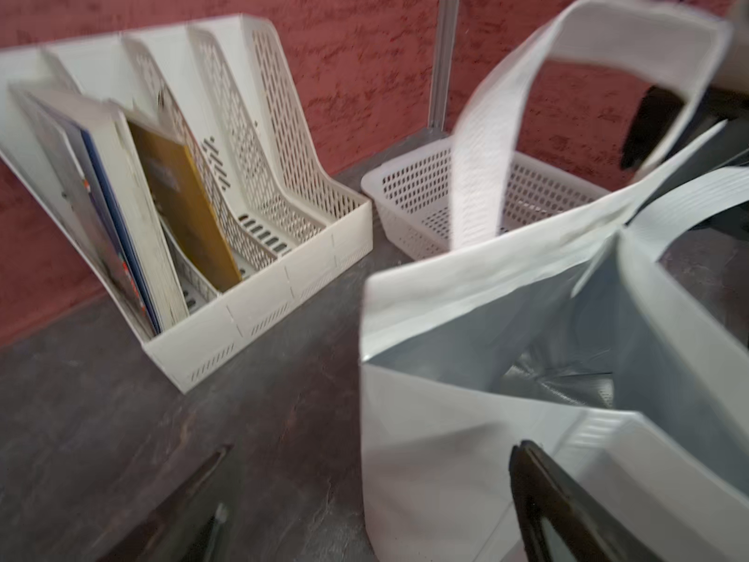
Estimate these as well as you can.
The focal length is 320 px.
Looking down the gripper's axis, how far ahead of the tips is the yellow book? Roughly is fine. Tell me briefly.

Around 26 cm forward.

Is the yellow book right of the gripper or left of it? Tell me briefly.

Looks like left.

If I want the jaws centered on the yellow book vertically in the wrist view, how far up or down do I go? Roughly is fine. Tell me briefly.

4 cm up relative to the gripper axis.

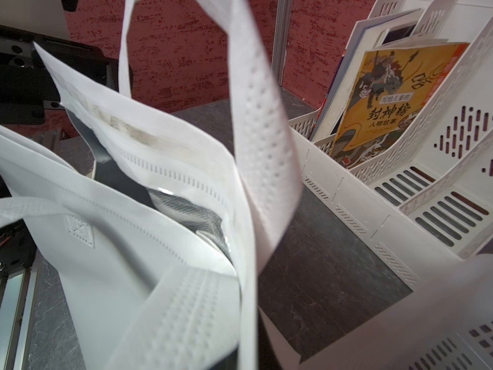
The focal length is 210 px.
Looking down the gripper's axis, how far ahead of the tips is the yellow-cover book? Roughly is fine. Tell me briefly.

Around 27 cm forward.

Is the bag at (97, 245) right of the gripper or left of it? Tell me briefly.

Looks like left.

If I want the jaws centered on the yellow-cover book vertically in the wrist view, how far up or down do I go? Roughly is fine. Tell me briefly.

8 cm up relative to the gripper axis.

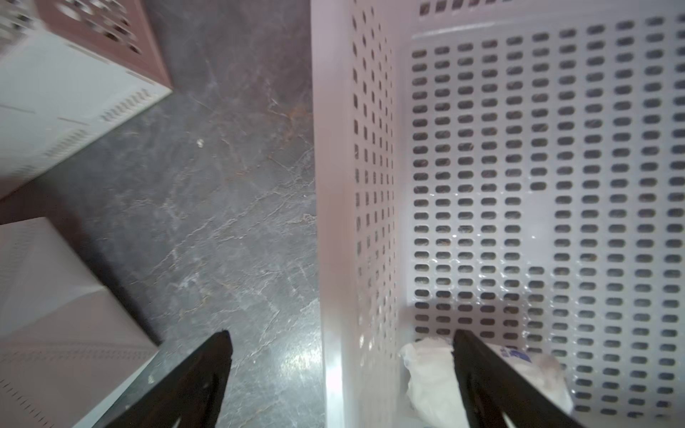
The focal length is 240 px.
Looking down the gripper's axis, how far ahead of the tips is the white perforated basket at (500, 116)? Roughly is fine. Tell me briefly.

Around 12 cm forward.

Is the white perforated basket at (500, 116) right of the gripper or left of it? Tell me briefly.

Looks like right.

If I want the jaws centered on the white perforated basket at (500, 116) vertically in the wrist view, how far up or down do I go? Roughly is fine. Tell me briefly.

7 cm up relative to the gripper axis.

